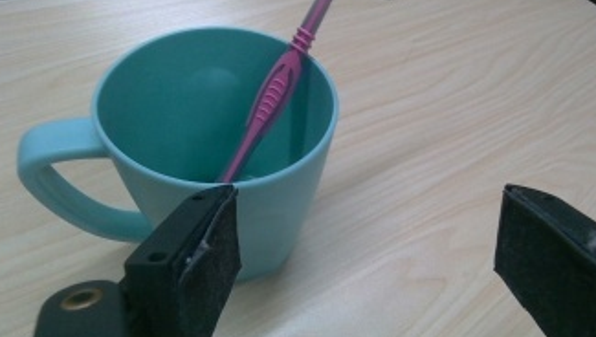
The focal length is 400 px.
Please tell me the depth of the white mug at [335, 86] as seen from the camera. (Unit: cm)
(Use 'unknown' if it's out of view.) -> unknown
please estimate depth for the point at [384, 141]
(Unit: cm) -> Relative to the camera, the point at [384, 141] sits at a depth of 28.4 centimetres.
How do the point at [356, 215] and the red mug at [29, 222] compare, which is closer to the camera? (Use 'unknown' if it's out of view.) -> unknown
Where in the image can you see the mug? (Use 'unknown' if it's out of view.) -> [217, 121]
